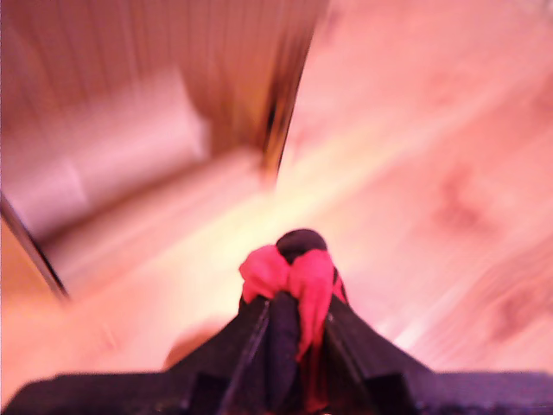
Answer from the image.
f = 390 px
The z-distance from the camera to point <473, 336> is 0.291 m.
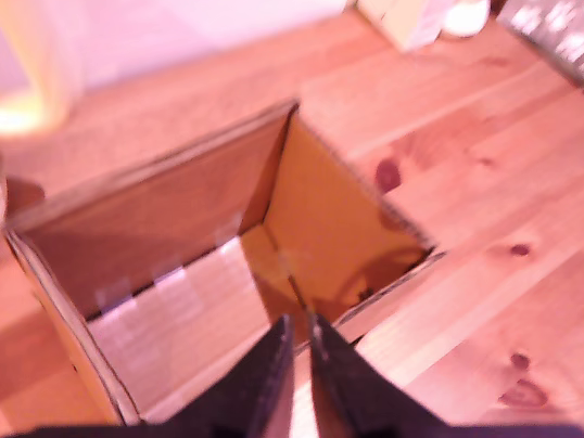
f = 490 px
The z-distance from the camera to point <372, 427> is 0.075 m.
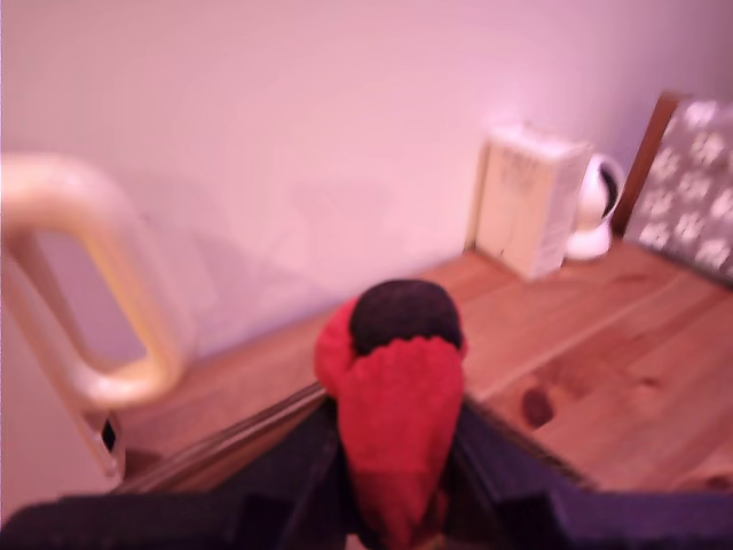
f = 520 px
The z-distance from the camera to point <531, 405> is 0.444 m.
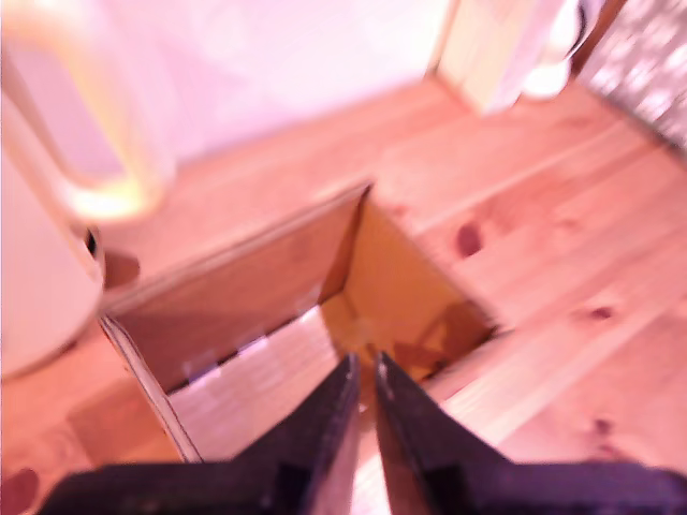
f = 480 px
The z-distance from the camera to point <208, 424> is 0.328 m.
